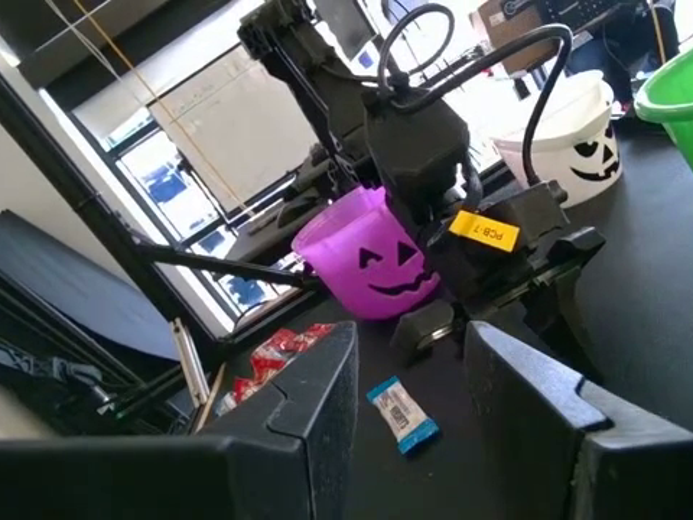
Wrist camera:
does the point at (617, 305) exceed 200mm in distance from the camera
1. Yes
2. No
1. Yes
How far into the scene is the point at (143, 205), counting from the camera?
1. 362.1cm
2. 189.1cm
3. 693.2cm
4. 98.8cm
1. 362.1cm
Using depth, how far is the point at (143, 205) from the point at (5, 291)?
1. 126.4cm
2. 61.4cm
1. 126.4cm
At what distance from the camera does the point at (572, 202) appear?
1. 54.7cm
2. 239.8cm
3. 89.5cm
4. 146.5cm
1. 54.7cm
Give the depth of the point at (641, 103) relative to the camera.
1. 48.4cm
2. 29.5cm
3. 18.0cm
2. 29.5cm
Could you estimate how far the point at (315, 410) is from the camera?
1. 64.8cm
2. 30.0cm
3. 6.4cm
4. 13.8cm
3. 6.4cm
